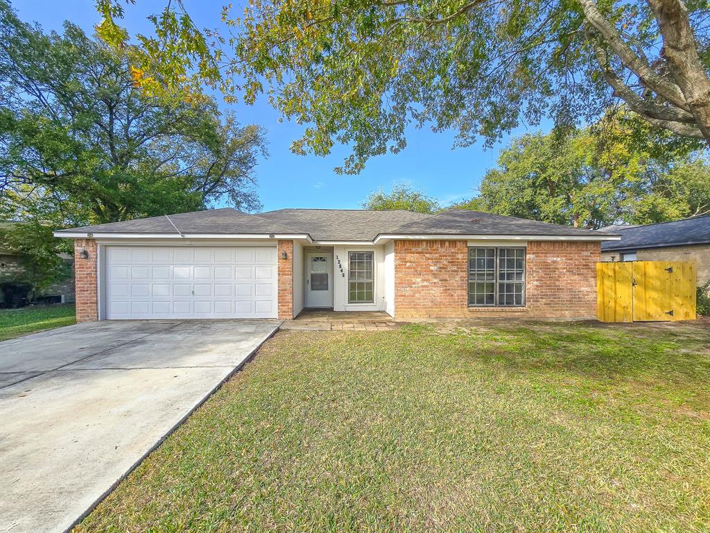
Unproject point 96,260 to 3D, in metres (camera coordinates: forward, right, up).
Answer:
(7.95, -7.64, 0.17)

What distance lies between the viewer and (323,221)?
1178cm

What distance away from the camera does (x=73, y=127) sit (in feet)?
39.7

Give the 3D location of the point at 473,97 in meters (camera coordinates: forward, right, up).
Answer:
(7.52, 3.30, 4.71)

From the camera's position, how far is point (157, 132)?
1573 centimetres

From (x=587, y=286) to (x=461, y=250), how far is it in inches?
166

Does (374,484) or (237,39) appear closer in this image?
(374,484)

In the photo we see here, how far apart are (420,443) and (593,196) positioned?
23686mm

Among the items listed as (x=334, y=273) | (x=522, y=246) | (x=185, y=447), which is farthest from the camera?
(x=334, y=273)

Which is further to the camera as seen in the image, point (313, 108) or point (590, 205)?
point (590, 205)

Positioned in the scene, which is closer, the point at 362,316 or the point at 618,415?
the point at 618,415

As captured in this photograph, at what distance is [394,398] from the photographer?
3426 mm

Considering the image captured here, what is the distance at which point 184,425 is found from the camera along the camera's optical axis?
282 centimetres

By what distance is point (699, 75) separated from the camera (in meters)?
3.66

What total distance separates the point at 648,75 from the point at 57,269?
21.5m

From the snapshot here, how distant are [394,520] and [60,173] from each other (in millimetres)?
17273

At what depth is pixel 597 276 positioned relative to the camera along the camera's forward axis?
841 cm

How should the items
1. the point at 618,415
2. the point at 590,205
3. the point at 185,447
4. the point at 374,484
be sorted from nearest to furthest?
1. the point at 374,484
2. the point at 185,447
3. the point at 618,415
4. the point at 590,205

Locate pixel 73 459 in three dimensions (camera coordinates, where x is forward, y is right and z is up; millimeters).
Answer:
(2283, -2386, -1635)

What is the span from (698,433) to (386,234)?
21.1ft

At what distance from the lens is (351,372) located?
4234mm

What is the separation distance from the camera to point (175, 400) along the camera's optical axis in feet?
10.8

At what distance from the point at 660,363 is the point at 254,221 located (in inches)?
396
